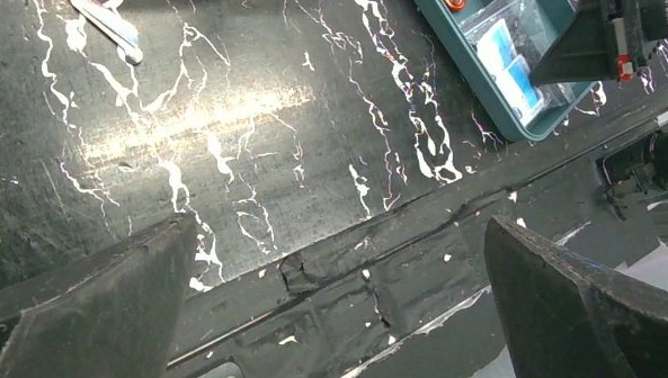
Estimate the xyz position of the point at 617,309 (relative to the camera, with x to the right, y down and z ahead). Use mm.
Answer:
(47, 20, 79)

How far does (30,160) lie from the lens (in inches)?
11.49

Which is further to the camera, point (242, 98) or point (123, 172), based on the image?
point (242, 98)

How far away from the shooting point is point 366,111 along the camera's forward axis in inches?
15.49

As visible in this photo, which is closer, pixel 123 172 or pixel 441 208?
pixel 123 172

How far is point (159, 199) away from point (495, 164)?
0.29 m

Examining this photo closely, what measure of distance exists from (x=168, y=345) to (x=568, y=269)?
0.10m

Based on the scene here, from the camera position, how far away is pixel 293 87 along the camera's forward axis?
37.0 cm

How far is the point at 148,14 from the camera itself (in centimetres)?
33.1

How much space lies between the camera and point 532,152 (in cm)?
46.9

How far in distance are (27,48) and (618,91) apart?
568mm

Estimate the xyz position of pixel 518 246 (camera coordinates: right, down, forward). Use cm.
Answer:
(4.6, 1.5, 12.1)

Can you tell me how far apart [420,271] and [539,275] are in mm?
295

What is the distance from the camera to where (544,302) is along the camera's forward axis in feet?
0.35

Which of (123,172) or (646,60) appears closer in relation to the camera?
(123,172)

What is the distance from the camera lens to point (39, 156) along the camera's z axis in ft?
0.96

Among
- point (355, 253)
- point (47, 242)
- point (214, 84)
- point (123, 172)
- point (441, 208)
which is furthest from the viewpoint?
point (441, 208)

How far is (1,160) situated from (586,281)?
312 mm

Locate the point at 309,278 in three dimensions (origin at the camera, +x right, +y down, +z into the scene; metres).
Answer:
(-0.018, 0.065, 0.360)

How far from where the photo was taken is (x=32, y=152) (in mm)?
292

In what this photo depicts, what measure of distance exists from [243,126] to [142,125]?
0.07 m

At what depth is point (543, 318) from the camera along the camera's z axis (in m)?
0.11

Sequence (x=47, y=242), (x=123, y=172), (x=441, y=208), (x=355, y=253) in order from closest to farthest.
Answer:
(x=47, y=242), (x=123, y=172), (x=355, y=253), (x=441, y=208)
